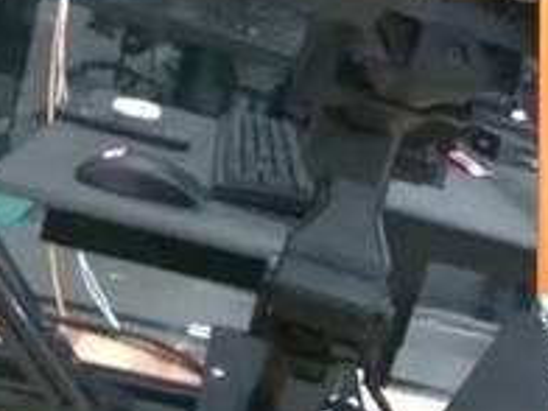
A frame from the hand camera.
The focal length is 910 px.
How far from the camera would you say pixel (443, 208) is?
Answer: About 95.9 centimeters.
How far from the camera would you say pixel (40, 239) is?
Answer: About 92.9 centimeters.
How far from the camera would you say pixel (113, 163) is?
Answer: About 96.8 centimeters.
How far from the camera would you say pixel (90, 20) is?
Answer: About 342.4 centimeters.
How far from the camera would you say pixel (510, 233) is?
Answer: About 93.3 centimeters.
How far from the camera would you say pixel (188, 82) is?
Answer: About 340.9 centimeters.
